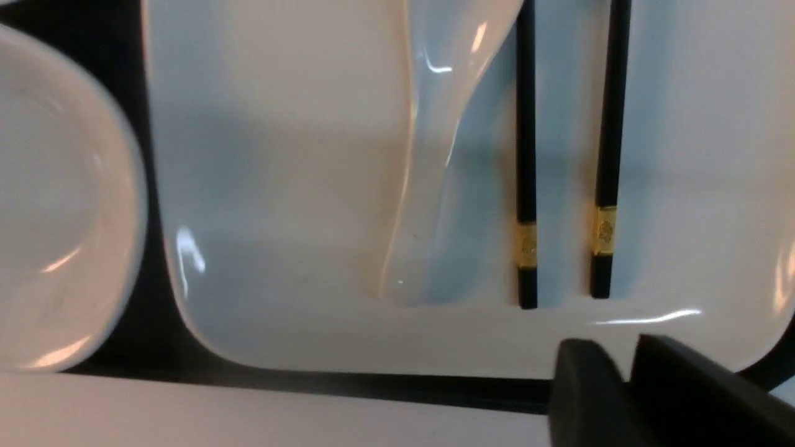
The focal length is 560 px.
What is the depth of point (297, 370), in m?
0.243
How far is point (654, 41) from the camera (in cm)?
19.0
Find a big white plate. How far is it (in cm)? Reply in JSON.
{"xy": [280, 73], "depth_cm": 20.2}
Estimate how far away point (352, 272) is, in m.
0.226
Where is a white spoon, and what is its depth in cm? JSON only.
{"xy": [456, 28], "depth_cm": 19.2}
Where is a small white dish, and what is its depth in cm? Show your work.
Position in the image: (72, 187)
Endpoints: (73, 63), (73, 365)
Apparent span = 365 - 63 = 302 px
Real span ~ 11.6 cm
Distance from the camera = focal length * real span / apparent span = 560 * 11.6 / 302 = 21.5 cm
